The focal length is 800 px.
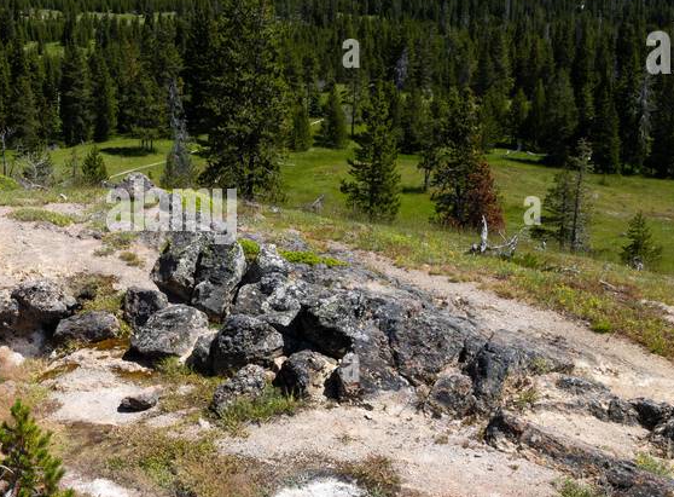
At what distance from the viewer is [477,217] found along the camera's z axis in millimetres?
70061

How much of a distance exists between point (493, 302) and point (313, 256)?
219 inches

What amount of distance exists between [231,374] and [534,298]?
10612 mm

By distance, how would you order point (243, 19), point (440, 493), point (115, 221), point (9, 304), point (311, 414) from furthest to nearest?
point (243, 19) > point (115, 221) > point (9, 304) > point (311, 414) > point (440, 493)

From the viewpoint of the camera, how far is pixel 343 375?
62.0 feet

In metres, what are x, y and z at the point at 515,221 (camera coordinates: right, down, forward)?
(16.82, -2.54, 83.79)

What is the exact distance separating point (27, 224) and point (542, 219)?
62769mm

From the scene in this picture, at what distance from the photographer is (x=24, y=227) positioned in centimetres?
2705

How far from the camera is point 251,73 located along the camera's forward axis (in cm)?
4209

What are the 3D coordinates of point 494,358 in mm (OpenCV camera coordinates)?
(3497, 2561, 19516)

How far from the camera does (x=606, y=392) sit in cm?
1980

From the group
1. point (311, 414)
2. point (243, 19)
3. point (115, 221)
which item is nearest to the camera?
point (311, 414)

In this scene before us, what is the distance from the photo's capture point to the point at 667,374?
874 inches

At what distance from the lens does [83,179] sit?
39689 mm

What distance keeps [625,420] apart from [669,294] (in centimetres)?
1251

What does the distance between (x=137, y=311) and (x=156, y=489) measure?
335 inches

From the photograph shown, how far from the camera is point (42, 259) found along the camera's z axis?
2515 centimetres

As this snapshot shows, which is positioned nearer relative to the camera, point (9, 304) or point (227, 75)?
point (9, 304)

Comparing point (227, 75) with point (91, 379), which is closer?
point (91, 379)

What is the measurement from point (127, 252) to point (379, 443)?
12711 millimetres

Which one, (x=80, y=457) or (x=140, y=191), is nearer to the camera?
(x=80, y=457)

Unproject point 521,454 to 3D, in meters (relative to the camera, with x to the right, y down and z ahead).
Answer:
(3.59, 4.17, 17.13)

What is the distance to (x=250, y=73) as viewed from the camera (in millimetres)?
42076
